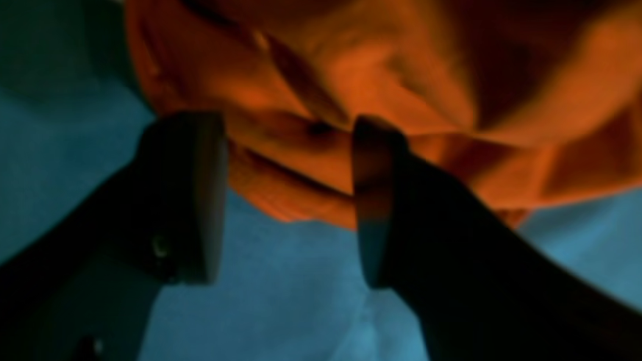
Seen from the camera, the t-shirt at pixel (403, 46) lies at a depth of 12 centimetres.
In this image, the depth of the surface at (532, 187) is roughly 17 centimetres.
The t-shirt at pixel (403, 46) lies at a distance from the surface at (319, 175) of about 5 centimetres.
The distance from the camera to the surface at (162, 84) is 12 centimetres.
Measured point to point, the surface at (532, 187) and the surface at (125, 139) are 15 centimetres apart.
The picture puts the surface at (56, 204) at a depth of 12 centimetres.
